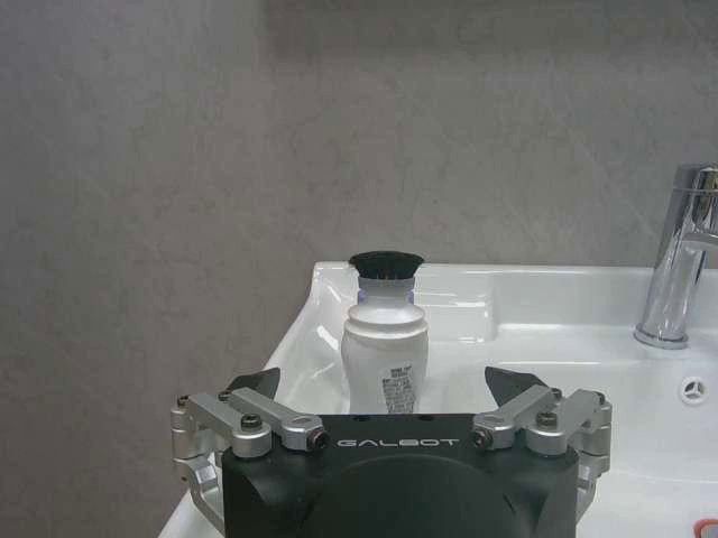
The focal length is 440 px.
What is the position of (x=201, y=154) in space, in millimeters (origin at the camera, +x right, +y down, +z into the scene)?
(-195, -147, 538)

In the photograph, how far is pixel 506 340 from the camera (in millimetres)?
491

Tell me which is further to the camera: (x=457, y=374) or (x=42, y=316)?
(x=42, y=316)

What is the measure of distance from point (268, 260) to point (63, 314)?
1.001 feet

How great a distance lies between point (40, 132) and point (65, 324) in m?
0.255

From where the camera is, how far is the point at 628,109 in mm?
493

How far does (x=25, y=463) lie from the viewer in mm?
668

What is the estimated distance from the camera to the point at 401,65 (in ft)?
1.638

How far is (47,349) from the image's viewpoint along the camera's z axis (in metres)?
0.618

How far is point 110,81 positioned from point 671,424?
2.389 feet

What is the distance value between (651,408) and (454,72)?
413 millimetres

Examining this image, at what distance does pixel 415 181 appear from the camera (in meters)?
0.528

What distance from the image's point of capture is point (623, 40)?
1.564ft

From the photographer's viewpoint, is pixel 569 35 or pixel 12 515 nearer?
pixel 569 35

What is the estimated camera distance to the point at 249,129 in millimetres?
527

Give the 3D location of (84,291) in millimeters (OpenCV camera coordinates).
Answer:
(-375, 25, 593)

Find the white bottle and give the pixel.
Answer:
(384, 358)
